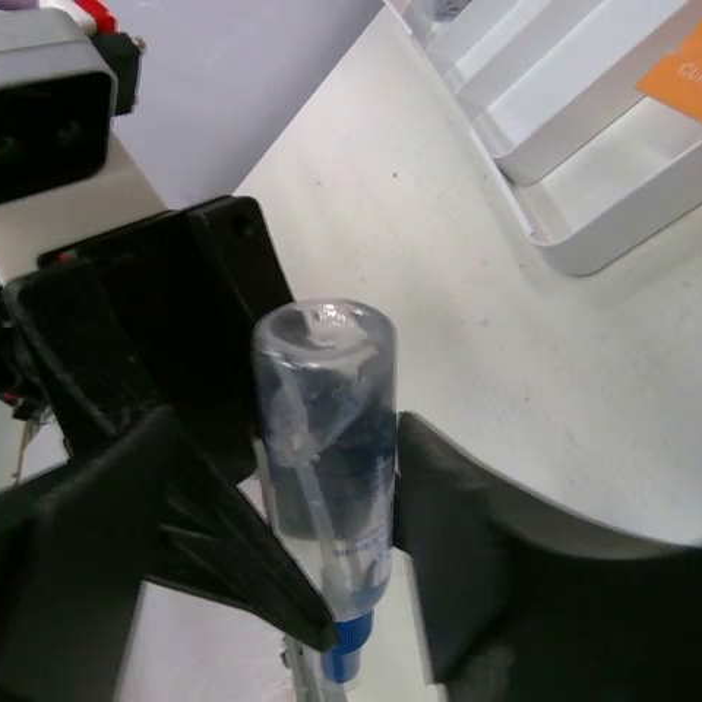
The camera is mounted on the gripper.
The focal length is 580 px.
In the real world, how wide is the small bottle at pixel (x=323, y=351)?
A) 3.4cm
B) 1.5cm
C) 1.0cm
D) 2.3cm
A
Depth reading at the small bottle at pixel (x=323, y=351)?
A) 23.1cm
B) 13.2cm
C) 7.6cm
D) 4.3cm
B
